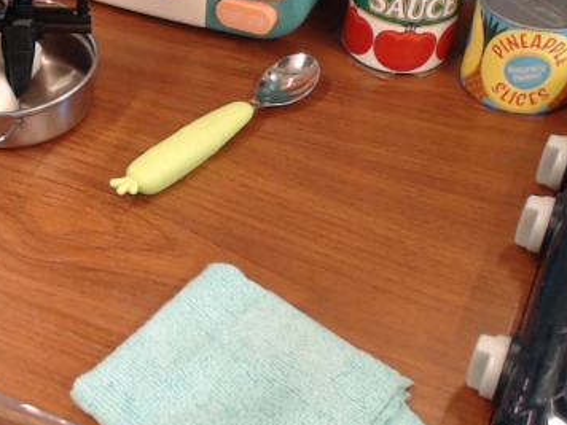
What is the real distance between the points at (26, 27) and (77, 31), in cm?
2.9
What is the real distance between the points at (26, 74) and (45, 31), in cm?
2.6
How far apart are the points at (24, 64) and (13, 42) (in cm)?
1.5
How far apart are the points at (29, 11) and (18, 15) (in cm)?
0.6
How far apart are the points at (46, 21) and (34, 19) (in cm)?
1.2
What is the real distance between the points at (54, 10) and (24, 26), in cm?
2.2
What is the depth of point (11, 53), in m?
0.512
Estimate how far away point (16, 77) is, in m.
0.525
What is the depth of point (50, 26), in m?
0.513
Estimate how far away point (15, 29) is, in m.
0.502
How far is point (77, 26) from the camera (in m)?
0.514
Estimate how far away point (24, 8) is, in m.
0.504
